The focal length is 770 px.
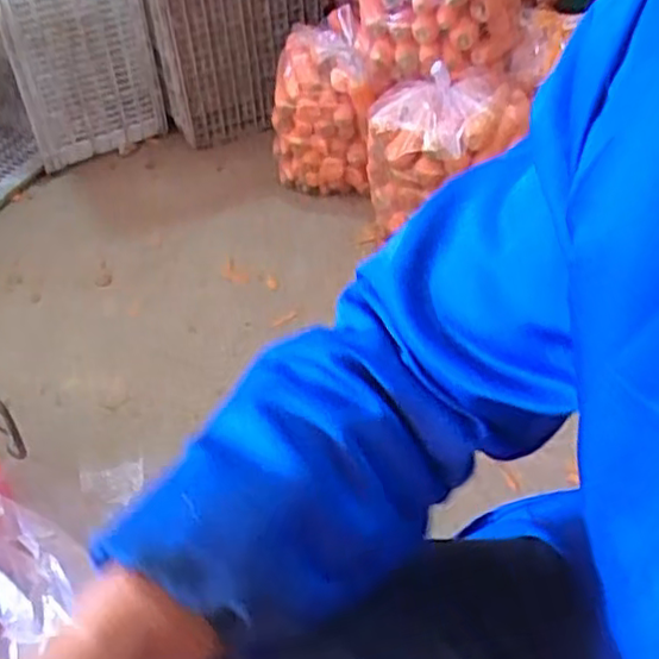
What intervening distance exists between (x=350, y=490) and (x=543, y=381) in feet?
0.327

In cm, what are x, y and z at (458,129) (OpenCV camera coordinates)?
(20.1, -31.2, 121.7)

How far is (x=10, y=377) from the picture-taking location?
1296 millimetres

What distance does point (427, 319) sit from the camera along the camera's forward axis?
1.202ft

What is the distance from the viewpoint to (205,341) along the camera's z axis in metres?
1.355

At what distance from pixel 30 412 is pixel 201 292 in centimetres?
37.7

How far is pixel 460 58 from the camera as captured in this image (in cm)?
130.0

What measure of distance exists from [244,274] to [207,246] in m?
0.115

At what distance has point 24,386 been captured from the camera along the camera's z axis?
1.303m

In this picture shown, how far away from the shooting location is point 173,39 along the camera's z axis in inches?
69.49

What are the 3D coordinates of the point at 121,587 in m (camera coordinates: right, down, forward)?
(-0.083, 0.103, 0.304)

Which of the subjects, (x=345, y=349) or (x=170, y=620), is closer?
(x=170, y=620)

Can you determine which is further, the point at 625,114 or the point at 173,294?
the point at 173,294

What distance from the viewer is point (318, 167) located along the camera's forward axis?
159.7 cm

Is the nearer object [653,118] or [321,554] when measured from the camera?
[653,118]

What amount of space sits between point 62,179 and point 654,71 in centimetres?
175.2

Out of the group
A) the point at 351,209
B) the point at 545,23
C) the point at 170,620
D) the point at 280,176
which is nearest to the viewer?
the point at 170,620

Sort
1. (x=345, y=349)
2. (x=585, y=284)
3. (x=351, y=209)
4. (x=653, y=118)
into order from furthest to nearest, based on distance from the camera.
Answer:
(x=351, y=209)
(x=345, y=349)
(x=585, y=284)
(x=653, y=118)

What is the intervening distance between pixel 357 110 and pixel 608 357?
1285 mm

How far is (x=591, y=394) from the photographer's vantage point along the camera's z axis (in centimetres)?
27.9

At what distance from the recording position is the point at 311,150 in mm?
1570

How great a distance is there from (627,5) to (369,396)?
0.635 ft

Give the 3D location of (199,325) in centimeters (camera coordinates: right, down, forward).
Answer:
(-23.3, -0.6, 137.7)
